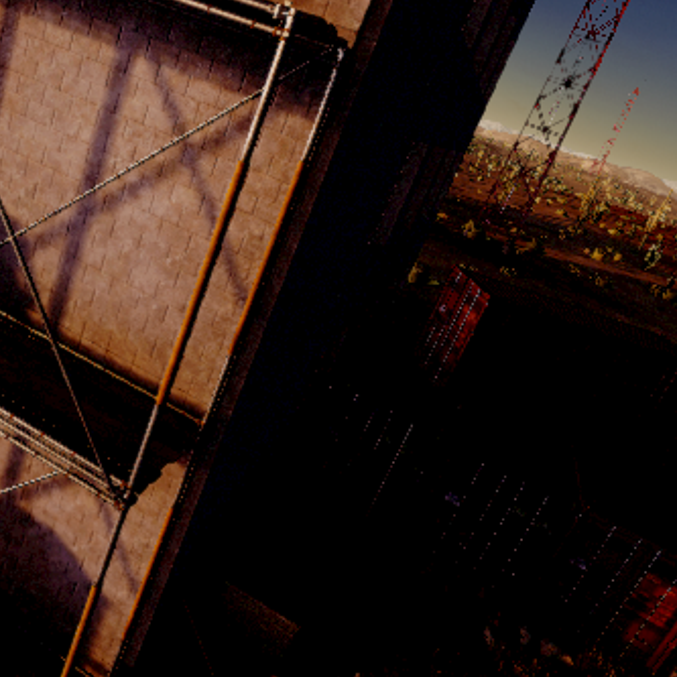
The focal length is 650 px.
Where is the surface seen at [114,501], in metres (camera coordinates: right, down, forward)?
(-1.96, 1.40, 5.46)

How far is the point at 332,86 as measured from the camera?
5.65 meters

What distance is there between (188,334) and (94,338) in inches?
110

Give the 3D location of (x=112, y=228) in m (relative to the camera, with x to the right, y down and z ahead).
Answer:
(-2.50, -1.20, 6.75)

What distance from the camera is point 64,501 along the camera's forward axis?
7.82 meters

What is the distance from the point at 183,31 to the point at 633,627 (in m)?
13.4

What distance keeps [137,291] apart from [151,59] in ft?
7.96

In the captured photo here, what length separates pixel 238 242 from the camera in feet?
21.2

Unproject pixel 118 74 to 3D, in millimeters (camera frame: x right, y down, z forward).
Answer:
(-2298, -2743, 6303)

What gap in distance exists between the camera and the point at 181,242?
661cm

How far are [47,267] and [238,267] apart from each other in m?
2.40

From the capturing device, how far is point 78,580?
26.5 ft

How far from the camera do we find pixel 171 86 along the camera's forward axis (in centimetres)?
622

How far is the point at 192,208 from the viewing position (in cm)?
649

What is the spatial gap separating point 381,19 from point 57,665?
873cm

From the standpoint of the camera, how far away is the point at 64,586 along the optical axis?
26.8ft

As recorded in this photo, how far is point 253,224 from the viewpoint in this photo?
6.39m
